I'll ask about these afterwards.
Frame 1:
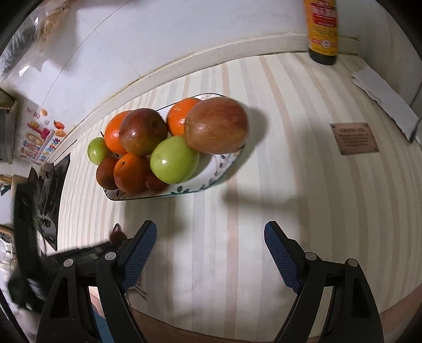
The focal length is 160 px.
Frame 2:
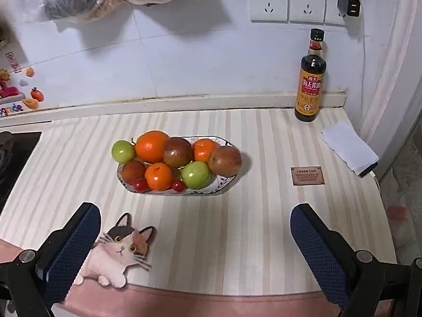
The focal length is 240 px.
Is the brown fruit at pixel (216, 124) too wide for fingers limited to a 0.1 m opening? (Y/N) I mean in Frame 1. N
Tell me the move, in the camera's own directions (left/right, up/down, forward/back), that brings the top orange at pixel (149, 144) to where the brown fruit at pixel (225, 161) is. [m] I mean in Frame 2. 0.153 m right, 0.031 m down and 0.060 m back
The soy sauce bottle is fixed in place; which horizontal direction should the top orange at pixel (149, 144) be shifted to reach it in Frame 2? right
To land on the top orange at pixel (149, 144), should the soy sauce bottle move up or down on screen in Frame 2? down
